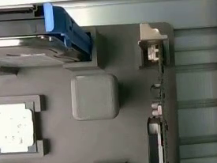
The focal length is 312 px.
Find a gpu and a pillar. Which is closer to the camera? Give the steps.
Gpu: at (158, 158), depth ≈ 26.3 cm
Pillar: at (95, 97), depth ≈ 19.8 cm
Comparison: 19.8 < 26.3
Closer: pillar
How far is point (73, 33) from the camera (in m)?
0.220
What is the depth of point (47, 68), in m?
0.337
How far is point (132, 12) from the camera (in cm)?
33.9
